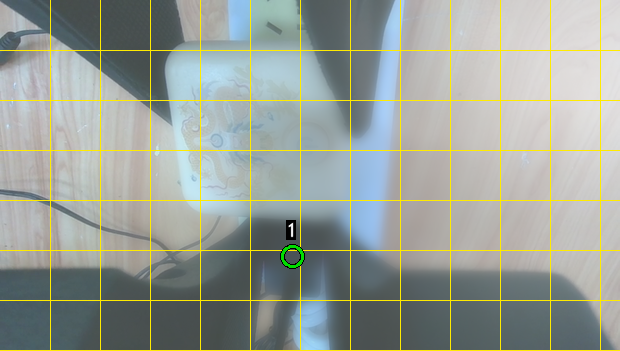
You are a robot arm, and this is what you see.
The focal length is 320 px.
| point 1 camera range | 13.0 centimetres. |
